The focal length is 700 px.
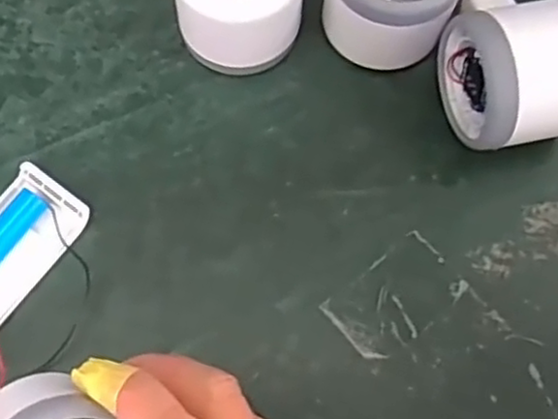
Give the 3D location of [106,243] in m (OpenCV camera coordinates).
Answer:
(-0.077, 0.015, 0.308)

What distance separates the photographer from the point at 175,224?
1.029 ft

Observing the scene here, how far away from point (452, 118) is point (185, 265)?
13.9 centimetres

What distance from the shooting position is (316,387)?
0.295m

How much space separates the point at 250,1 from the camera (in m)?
0.293

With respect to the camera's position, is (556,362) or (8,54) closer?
(556,362)

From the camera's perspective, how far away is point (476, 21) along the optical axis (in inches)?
11.36

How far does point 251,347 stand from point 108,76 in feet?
0.483

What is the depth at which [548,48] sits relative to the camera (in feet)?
0.984

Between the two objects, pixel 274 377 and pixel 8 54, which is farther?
pixel 8 54

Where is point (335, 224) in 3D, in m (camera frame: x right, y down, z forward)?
(0.025, 0.007, 0.316)

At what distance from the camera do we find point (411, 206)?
319 mm

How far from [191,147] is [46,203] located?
7.1 centimetres

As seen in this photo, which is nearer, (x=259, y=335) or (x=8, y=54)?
(x=259, y=335)

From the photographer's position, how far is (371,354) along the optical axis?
299mm

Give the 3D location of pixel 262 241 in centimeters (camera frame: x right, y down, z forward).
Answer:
(-0.8, 1.4, 31.3)

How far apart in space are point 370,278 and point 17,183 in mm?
163

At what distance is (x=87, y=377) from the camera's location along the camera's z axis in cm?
22.1

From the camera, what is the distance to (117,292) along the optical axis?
300 millimetres

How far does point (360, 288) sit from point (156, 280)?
8.9 cm

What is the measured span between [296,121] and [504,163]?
0.096 metres
